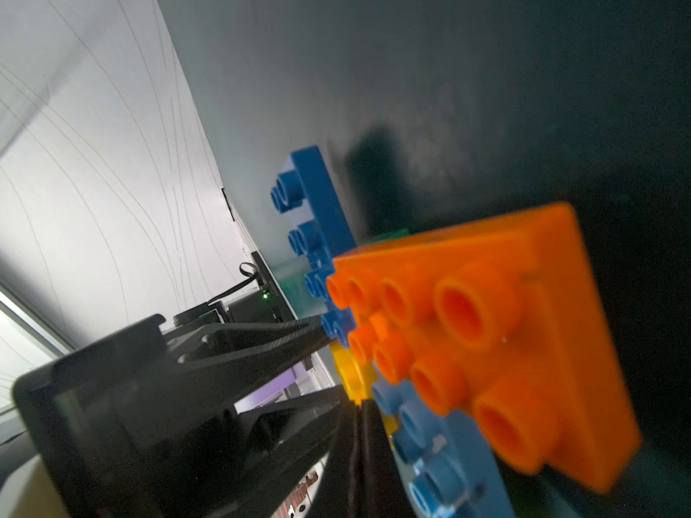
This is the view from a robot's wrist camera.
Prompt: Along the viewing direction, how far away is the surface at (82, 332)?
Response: About 25 inches

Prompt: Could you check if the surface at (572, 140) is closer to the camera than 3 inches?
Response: Yes

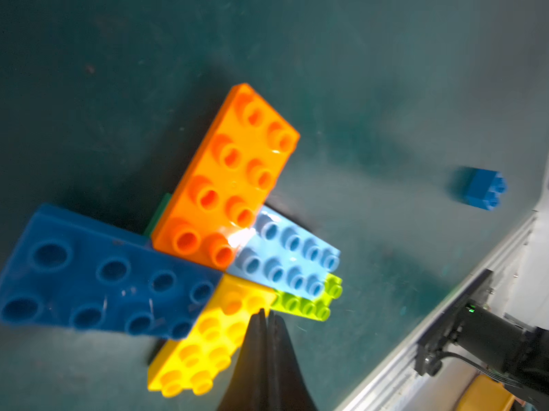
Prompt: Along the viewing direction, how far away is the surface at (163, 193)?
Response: About 4 inches

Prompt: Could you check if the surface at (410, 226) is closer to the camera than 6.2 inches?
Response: No

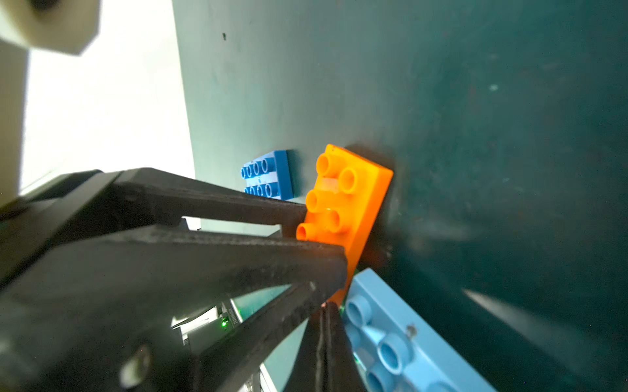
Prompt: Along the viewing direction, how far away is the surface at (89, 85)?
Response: About 16 inches

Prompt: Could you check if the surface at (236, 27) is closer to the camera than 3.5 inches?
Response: No

